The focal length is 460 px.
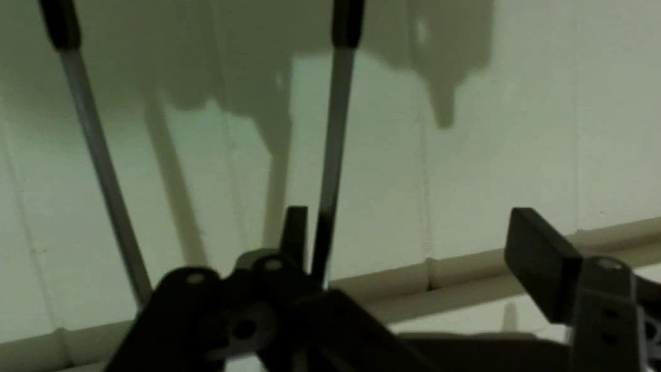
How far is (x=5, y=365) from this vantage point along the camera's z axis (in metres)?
0.193

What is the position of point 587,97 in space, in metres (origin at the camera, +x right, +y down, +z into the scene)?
(0.123, -0.043, 0.225)

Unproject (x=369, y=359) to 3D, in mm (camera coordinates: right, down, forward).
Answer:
(7, 30, 81)

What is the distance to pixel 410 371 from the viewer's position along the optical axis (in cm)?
7.6

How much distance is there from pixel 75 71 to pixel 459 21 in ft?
0.516

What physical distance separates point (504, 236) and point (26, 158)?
0.703ft

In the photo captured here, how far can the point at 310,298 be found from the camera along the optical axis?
3.90 inches

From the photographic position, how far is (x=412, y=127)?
8.21 inches

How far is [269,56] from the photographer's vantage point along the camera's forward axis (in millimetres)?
187

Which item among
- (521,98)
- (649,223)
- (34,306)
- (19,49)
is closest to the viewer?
(19,49)

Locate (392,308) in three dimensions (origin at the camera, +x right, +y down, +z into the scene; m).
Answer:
(0.029, 0.057, 0.218)

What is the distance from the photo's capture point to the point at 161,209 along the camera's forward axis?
193 millimetres

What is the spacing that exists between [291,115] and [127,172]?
0.071 metres

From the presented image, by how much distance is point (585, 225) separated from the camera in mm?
243

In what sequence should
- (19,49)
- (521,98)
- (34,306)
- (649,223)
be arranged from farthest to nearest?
(649,223) > (521,98) > (34,306) > (19,49)

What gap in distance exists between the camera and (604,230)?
0.810 feet

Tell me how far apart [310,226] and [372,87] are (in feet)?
0.220

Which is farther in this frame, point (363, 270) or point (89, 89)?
point (363, 270)

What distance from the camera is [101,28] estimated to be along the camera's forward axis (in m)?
0.171

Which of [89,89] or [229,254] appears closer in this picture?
[89,89]

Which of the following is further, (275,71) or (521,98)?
(521,98)

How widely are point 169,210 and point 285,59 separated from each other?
0.079 meters
